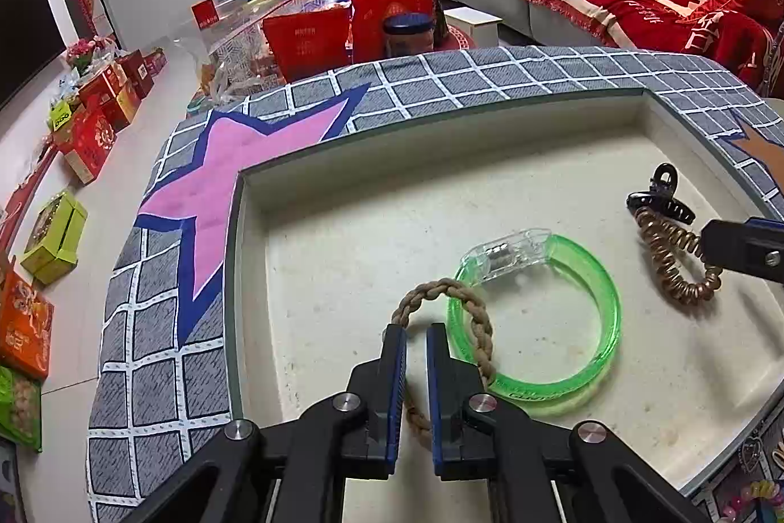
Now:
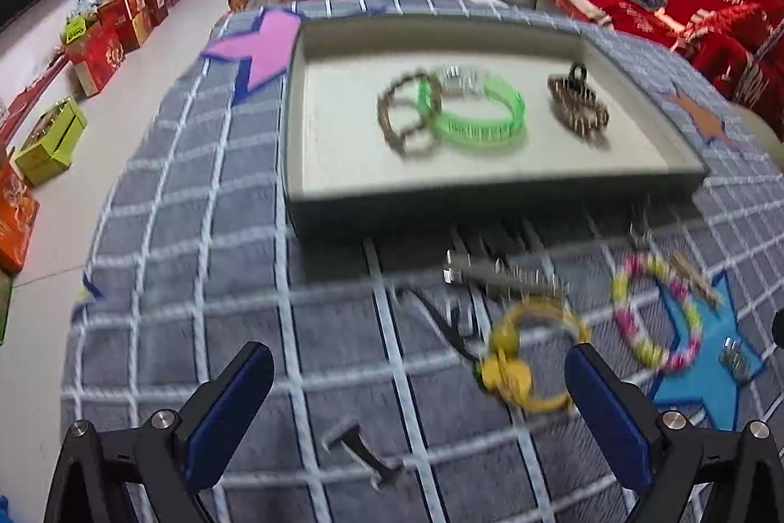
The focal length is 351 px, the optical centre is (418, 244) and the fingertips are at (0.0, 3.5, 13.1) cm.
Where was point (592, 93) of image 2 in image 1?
[685, 205]
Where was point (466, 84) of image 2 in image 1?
[520, 263]
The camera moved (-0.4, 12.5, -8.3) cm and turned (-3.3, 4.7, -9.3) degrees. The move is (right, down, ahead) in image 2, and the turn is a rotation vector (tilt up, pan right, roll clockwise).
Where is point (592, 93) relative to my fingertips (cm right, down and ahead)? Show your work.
Same point in image 1: (685, 205)
Lens distortion: too large to triangulate
Estimated depth ≈ 25.2 cm
Right of the camera ≈ 14.8 cm
Down from the camera ≈ -12.9 cm
Offset = (right, down, depth) − fingertips = (14.8, -12.9, 25.2) − (0.0, 3.5, 13.1) = (14.8, -16.4, 12.1) cm
Between the fingers? no
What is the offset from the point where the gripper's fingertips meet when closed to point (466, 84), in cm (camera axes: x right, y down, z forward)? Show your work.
Same point in image 1: (520, 263)
Lens distortion: too large to triangulate
Estimated depth ≈ 24.6 cm
Right of the camera ≈ 3.7 cm
Down from the camera ≈ -12.2 cm
Offset = (right, down, depth) − fingertips = (3.7, -12.2, 24.6) − (0.0, 3.5, 13.1) = (3.7, -15.7, 11.5) cm
Between the fingers? no
